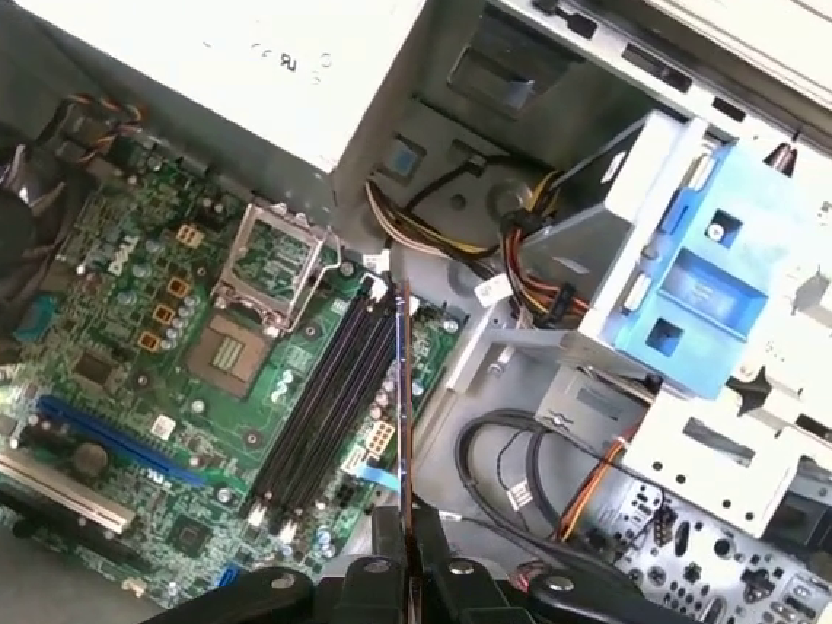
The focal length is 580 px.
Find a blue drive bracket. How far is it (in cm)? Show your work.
Location: (723, 238)
Opposite edges: (656, 372), (766, 166)
Apparent span = √((766 − 656)² + (372 − 166)²) = 234 px
Real span ≈ 8.1 cm
Depth = focal length × real span ÷ apparent span = 580 × 8.1 ÷ 234 = 20.1 cm
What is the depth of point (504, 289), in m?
0.33
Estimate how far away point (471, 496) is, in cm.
35.8
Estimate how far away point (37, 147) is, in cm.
24.5
